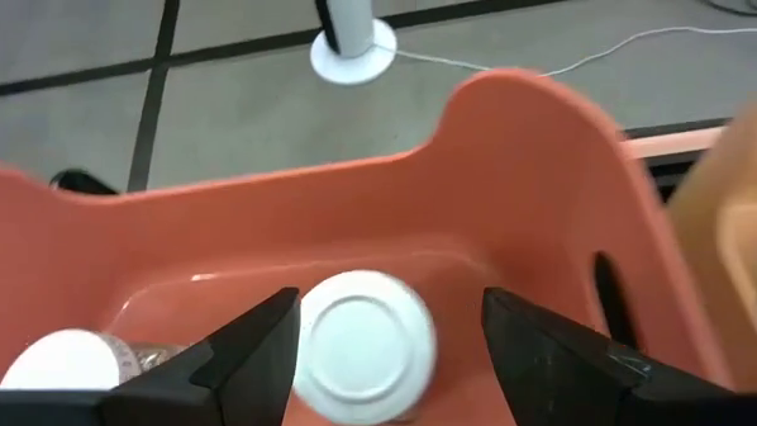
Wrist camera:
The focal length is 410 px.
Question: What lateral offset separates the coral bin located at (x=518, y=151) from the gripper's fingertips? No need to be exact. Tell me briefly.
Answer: Something like 50 millimeters to the right.

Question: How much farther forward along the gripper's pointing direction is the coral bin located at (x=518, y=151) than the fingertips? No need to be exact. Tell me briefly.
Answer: Still 57 millimeters.

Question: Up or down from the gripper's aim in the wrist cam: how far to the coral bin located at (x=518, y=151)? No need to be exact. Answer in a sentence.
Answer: Nudge it 32 millimeters up.

